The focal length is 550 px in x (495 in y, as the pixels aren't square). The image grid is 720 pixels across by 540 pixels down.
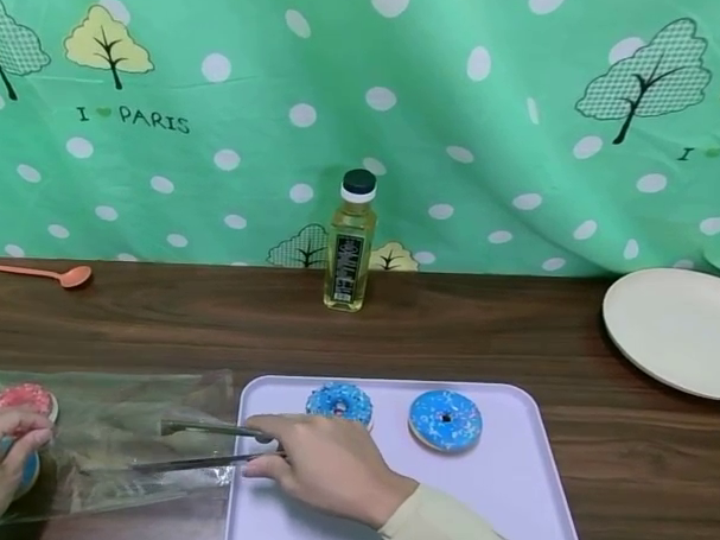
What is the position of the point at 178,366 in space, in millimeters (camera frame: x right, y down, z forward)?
(-203, 120, 593)

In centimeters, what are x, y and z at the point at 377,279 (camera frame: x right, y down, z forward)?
(2.1, 1.4, 73.6)

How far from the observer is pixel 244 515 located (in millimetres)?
478

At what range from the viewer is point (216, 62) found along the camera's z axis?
1.627 ft

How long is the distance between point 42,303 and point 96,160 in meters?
0.23

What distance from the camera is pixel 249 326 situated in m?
0.65

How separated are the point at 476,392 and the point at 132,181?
45.1 cm

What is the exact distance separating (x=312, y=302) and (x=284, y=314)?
0.04m

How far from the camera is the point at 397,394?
56.4cm

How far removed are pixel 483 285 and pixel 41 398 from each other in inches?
21.35

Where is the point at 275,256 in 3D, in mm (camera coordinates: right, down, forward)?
(-108, -19, 705)

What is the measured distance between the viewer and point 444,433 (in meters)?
0.54

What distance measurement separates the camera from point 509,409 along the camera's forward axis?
58.4 cm

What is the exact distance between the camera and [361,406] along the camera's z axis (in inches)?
21.67

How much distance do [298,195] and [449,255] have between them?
21.3 cm

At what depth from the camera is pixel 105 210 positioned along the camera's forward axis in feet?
2.08

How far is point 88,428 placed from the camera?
53.0 centimetres

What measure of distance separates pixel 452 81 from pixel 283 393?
0.35 m
